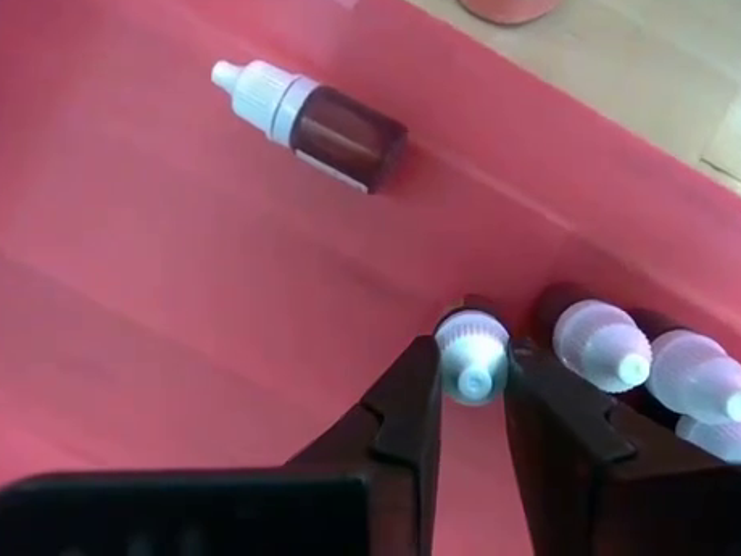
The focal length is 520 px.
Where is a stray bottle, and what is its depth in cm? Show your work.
Pixel: (340, 136)
Opposite edges: (213, 70), (395, 164)
Size in the image = √((395 - 213)² + (164 - 70)²) = 205 px
Real size ≈ 5.0 cm
Depth = focal length · real size / size in the image = 520 · 5.0 / 205 = 12.7 cm
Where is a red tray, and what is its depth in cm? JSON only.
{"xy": [168, 295], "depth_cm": 14.5}
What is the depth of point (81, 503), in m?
0.035
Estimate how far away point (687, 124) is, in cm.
14.0
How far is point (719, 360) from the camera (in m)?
0.107
